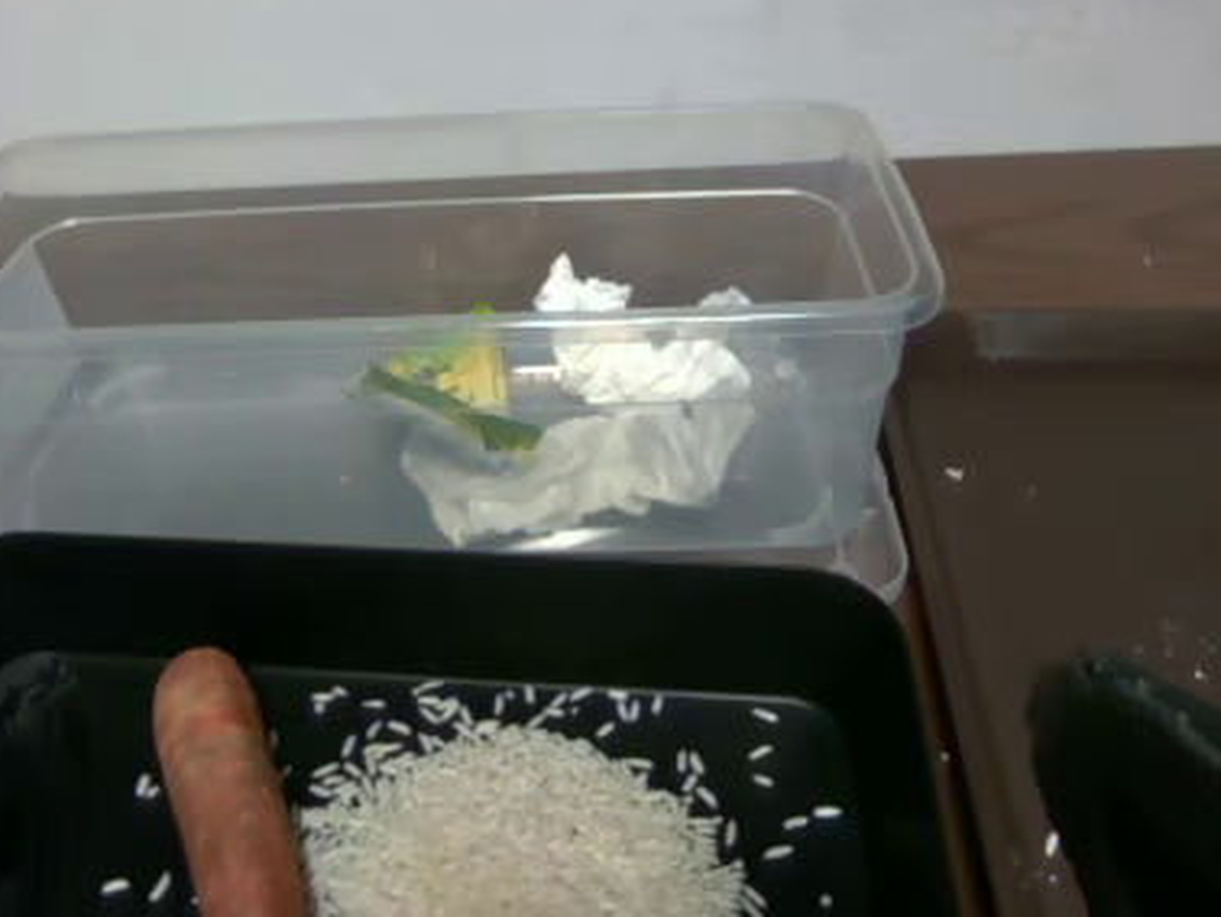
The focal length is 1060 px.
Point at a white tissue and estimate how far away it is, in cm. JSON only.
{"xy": [613, 413], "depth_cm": 29.5}
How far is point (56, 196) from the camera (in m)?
0.39
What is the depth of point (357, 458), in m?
0.31
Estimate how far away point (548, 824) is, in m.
0.26
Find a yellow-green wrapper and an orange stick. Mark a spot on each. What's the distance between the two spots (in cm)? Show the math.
Yellow-green wrapper: at (451, 374), depth ~ 28.8 cm
Orange stick: at (225, 782), depth ~ 24.9 cm
Difference in the image plane ~ 10.8 cm
Depth difference = 28.8 - 24.9 = 3.9 cm
Straight-line distance = sqrt(difference in the image plane**2 + depth difference**2) = sqrt(10.8**2 + 3.9**2) = 11.5 cm
